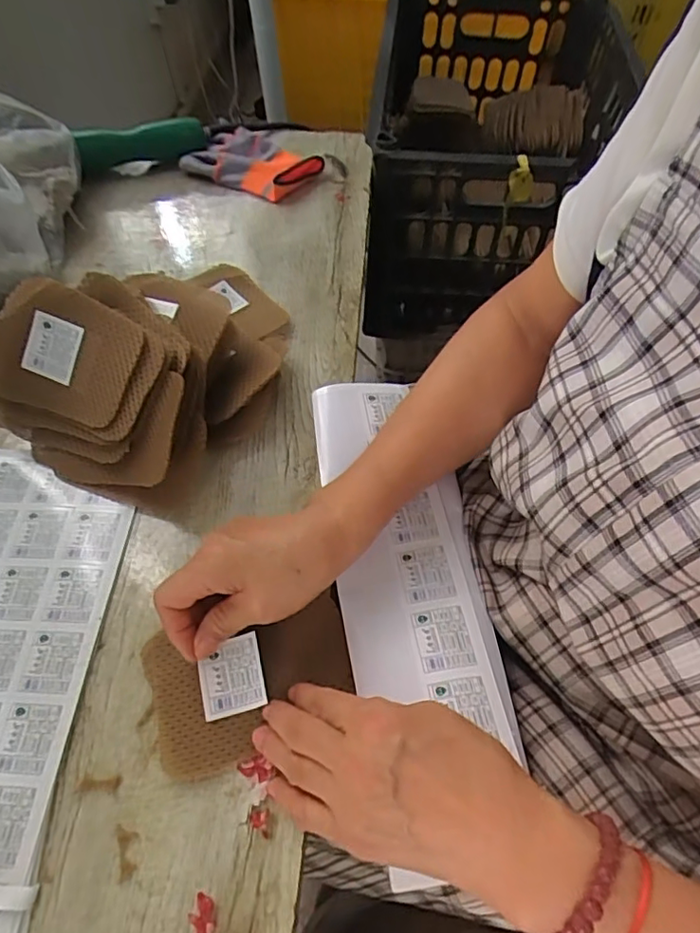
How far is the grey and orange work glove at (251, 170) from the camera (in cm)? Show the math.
Edges: (179, 161), (324, 166)
Real size ≈ 16.3 cm
Size in the image = √((324 - 179)² + (166 - 161)²) = 145 px
Focal length ≈ 560 px
Distance from the camera = focal length · real size / size in the image = 560 · 16.3 / 145 = 63.0 cm
